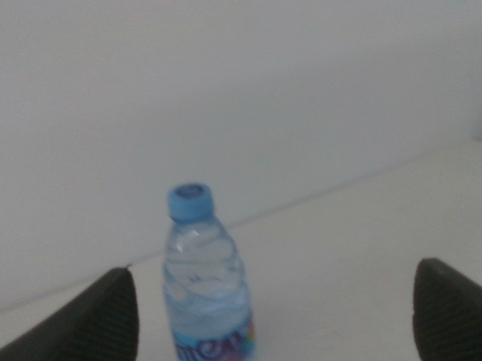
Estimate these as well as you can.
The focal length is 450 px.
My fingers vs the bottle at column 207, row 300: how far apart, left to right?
left: 4.3 centimeters

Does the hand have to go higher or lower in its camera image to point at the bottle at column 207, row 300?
down

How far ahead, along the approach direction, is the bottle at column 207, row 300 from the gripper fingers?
17.6 centimeters

